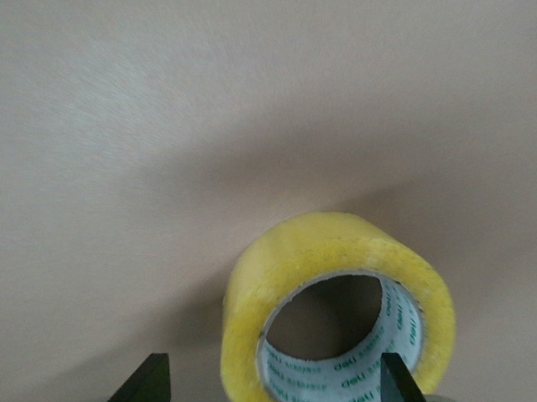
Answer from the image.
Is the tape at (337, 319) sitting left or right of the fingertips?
right

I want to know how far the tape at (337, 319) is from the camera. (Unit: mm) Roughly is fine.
212

